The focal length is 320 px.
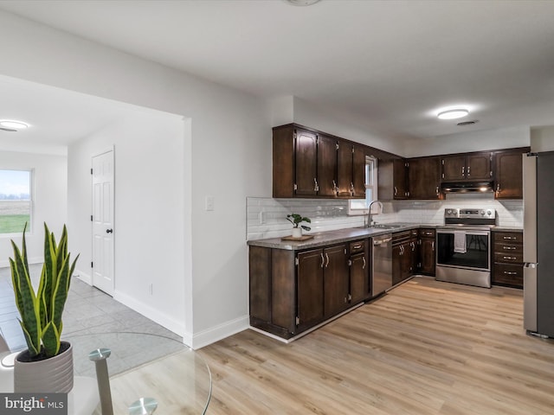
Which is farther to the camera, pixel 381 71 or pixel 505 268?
pixel 505 268

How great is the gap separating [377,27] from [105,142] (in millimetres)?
4106

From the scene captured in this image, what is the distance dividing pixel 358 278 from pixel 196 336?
201 centimetres

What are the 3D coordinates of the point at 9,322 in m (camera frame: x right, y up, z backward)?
(-3.07, -1.31, -3.65)

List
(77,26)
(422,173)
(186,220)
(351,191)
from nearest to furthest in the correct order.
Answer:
(77,26) < (186,220) < (351,191) < (422,173)

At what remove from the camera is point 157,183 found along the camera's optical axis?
350 centimetres

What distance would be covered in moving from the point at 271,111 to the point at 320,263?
71.2 inches

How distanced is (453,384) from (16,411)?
2.54 metres

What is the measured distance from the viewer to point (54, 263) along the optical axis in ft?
3.61

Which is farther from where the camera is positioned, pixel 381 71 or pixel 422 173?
pixel 422 173

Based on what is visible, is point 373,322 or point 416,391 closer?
point 416,391

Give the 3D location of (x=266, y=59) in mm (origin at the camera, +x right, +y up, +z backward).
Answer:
(-89, 1227, -2633)

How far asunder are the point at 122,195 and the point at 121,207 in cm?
15

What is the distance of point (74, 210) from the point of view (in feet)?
19.2

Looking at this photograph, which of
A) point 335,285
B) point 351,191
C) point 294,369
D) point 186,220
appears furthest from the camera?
point 351,191

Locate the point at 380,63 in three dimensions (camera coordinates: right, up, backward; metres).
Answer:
(0.89, 1.24, -2.74)

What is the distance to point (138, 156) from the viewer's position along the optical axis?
3.87 m

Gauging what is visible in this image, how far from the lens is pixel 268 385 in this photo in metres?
2.29

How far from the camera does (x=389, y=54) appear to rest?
2.57m

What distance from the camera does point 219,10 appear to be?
1962 millimetres

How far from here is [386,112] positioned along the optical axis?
424cm

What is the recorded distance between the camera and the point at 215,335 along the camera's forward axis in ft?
10.1

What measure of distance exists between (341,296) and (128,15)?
318 centimetres
